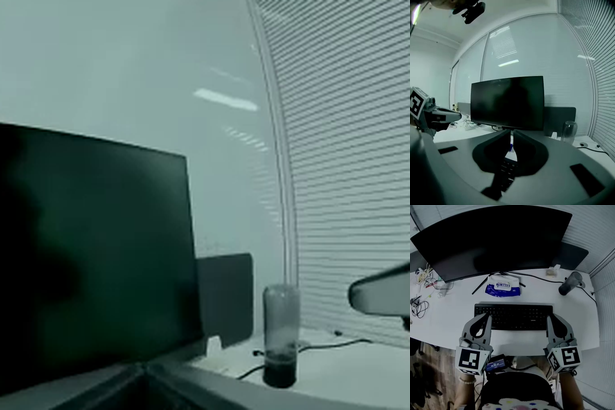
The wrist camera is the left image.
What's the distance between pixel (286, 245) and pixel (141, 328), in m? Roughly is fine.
Approximately 0.63 m
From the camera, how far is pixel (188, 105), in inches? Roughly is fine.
Approximately 29 in
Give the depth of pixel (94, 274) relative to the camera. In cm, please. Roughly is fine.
Approximately 35 cm
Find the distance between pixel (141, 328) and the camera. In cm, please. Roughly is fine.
Approximately 39 cm
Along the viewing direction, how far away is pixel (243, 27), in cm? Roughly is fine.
Approximately 97 cm
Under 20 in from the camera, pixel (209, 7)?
No
